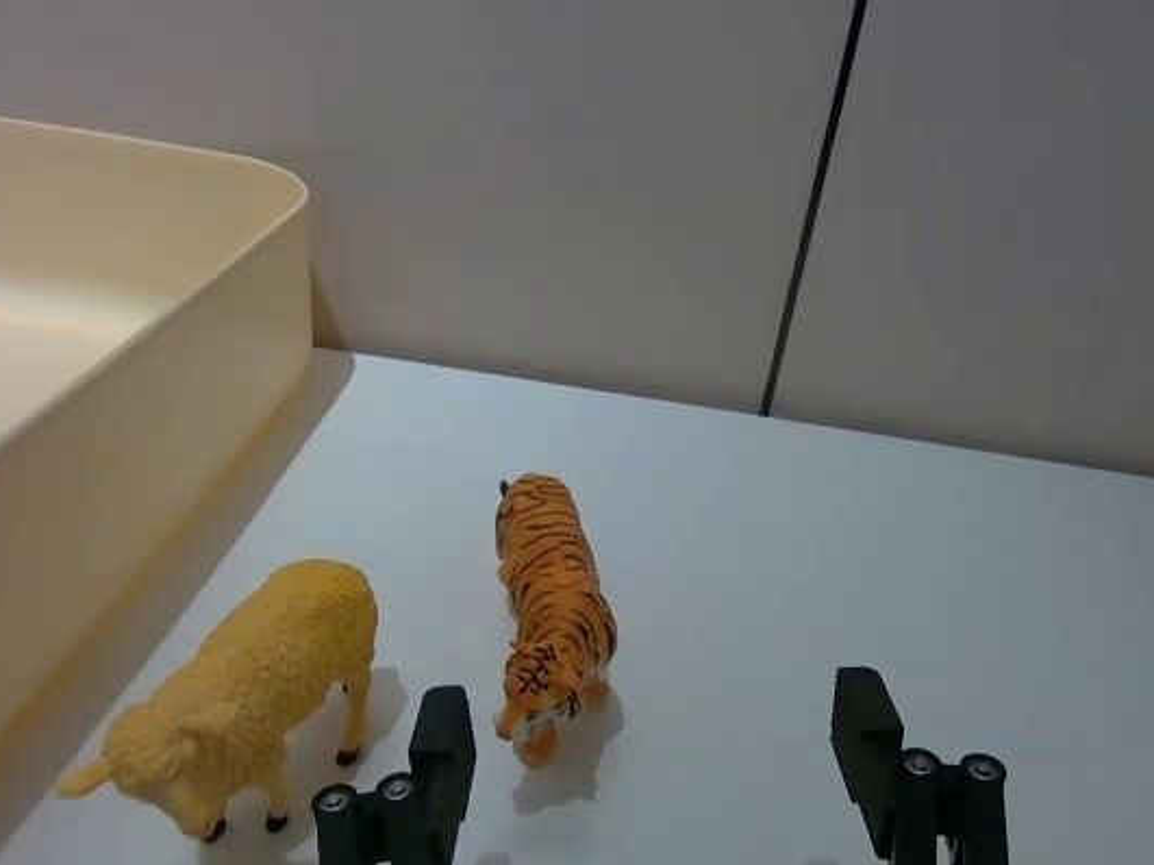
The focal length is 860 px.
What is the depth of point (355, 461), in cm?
33.4
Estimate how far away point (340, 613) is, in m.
0.214
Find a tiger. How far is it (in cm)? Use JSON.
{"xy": [553, 594], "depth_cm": 22.1}
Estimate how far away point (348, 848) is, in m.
0.141
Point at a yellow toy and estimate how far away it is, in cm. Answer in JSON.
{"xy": [251, 692], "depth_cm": 18.7}
